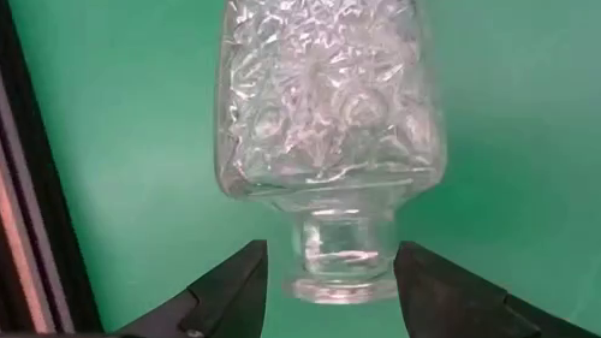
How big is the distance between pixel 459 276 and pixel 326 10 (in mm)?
74

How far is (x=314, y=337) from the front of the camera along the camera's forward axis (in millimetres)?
179

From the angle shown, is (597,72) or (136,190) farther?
(136,190)

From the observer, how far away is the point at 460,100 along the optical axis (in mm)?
158

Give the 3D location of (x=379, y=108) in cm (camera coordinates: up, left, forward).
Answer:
(1.5, -2.0, 10.3)

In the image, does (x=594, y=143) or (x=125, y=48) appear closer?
(x=594, y=143)

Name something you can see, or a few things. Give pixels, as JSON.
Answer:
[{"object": "ribbed glass vase", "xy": [325, 104]}]

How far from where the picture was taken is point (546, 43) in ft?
0.491

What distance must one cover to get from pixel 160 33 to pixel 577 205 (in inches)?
7.49

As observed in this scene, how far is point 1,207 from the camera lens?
0.664 feet

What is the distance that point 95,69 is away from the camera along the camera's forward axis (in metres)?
0.192

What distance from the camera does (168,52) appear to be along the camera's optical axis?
7.18 inches

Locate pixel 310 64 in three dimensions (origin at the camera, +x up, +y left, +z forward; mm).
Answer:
(28, -3, 106)

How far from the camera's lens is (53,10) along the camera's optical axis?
0.194 metres

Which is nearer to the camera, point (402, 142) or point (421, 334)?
point (421, 334)

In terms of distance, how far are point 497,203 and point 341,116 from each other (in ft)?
0.299

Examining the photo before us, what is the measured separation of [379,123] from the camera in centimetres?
10.3

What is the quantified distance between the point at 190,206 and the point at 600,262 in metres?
0.173
